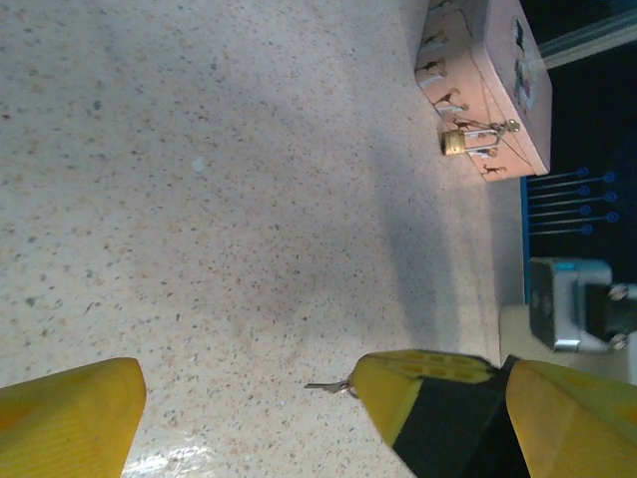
Question: What's the depth of the key @ (x=328, y=387) in this frame?
A: 31 cm B: 55 cm
Answer: A: 31 cm

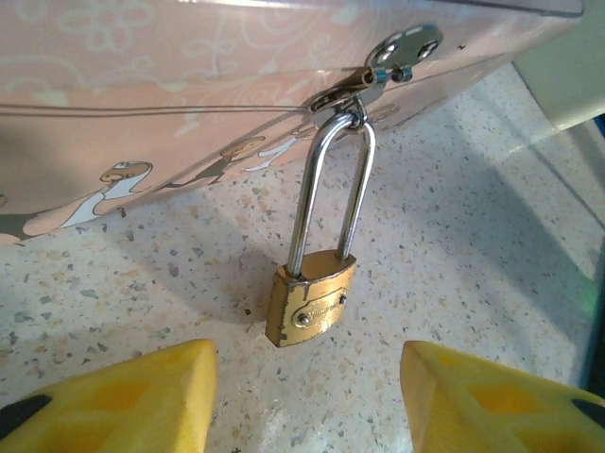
Question: What's the depth of the speckled table @ (x=473, y=245) in this frame?
A: 8 cm B: 21 cm C: 12 cm D: 5 cm
Answer: B: 21 cm

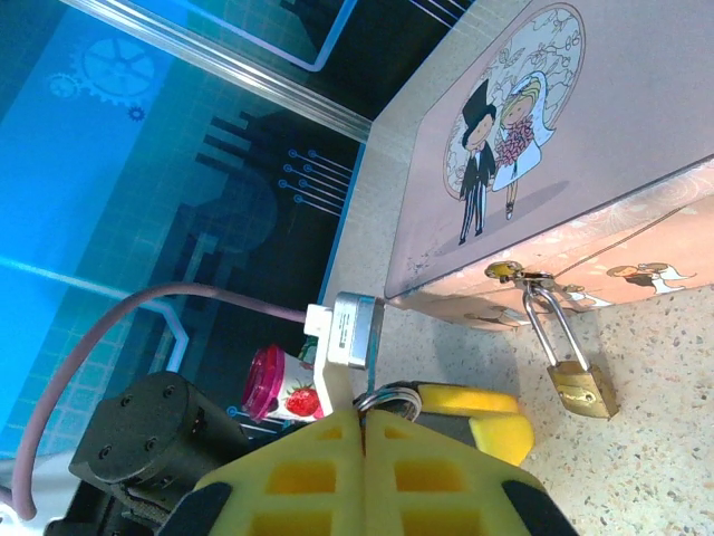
Question: What's the depth of the pink lid @ (x=273, y=385) in this frame?
A: 95 cm B: 50 cm C: 26 cm D: 182 cm
Answer: B: 50 cm

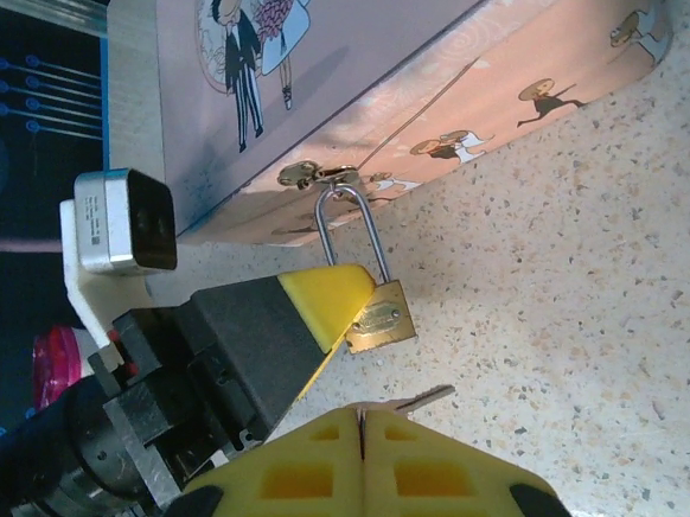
Question: What's the depth of the small brass padlock @ (x=379, y=312) in this frame?
A: 39 cm B: 19 cm
Answer: B: 19 cm

